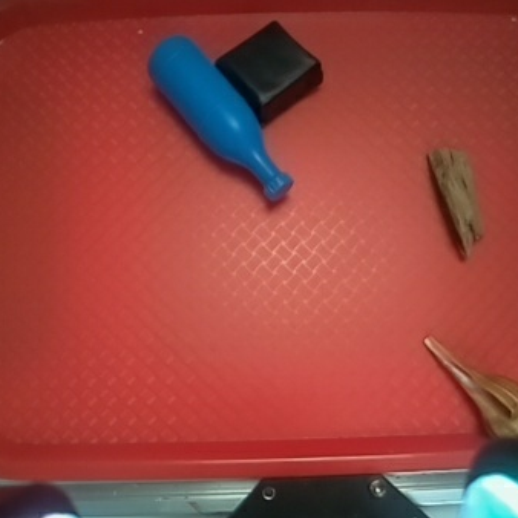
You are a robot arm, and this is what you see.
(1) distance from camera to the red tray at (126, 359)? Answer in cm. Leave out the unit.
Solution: 29.7
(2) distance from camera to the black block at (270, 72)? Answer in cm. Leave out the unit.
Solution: 29.2
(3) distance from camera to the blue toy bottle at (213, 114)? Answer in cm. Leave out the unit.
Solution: 28.3
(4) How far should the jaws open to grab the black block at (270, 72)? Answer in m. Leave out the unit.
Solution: 0.047
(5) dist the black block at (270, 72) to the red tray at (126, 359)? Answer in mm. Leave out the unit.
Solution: 188
